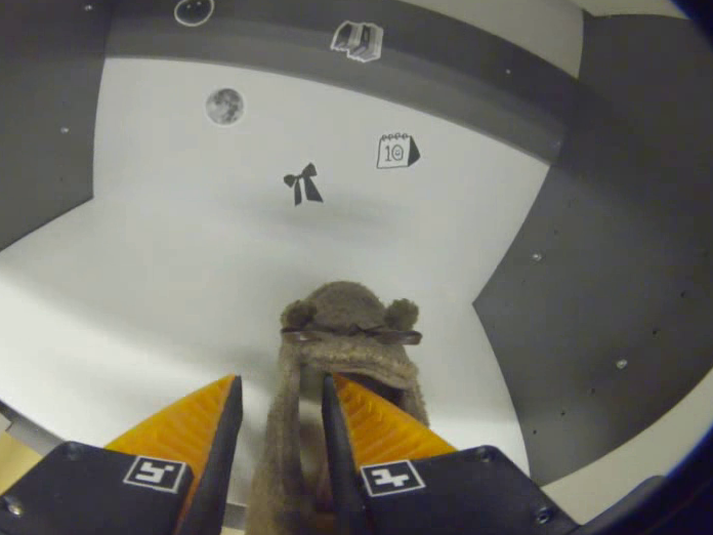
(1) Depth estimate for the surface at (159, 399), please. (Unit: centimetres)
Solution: 15.4cm
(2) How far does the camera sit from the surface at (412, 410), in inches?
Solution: 5.7in
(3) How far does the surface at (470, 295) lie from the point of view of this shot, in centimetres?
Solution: 37.7cm
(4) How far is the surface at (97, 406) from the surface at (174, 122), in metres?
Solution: 0.295m
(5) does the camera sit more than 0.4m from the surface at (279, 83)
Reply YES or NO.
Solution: NO
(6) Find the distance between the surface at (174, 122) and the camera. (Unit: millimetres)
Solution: 261mm
